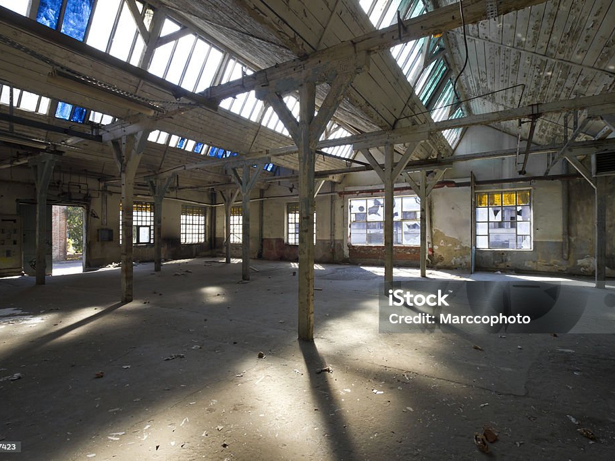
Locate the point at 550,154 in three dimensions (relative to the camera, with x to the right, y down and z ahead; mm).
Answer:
(8660, -2718, 10548)

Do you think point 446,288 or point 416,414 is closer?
point 416,414

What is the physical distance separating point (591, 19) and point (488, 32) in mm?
1533

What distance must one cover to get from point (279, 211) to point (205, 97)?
39.0ft

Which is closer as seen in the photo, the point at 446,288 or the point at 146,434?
the point at 146,434

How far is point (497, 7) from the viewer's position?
277cm

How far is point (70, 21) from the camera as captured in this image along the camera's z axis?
19.4 feet

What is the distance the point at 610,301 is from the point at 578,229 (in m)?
5.26

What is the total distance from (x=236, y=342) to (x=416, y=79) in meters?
6.67

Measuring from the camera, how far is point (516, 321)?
4.79 m

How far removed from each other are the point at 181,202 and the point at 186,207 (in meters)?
0.73

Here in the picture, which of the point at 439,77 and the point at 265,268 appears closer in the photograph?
the point at 439,77

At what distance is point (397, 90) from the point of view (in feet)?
20.6

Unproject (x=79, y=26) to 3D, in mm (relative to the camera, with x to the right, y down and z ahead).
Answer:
(-4573, -4087, 6054)

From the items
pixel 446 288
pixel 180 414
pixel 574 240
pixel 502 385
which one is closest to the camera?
pixel 180 414

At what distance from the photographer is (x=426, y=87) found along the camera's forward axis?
805cm

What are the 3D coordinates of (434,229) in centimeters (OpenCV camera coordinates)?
(530, -6, 1241)

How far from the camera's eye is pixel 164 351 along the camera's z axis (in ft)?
12.0

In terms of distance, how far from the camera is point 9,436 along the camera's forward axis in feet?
6.90

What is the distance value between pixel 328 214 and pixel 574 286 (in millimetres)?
9595

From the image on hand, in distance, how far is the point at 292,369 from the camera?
123 inches

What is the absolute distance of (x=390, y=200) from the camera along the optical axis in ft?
22.5

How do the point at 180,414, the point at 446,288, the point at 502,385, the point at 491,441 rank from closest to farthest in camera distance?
the point at 491,441
the point at 180,414
the point at 502,385
the point at 446,288
